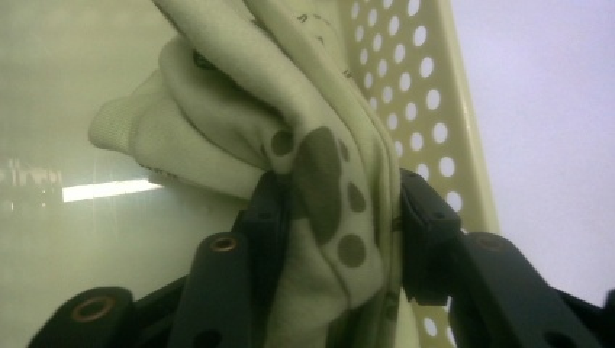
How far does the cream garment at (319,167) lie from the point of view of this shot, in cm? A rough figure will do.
8 centimeters
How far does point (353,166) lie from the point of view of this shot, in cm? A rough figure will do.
9 centimeters
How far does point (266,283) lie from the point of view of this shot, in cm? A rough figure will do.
8 centimeters
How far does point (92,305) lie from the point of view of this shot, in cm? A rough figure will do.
6 centimeters
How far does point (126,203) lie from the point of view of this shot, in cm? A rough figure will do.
16 centimeters
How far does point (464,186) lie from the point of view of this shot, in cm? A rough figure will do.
13 centimeters
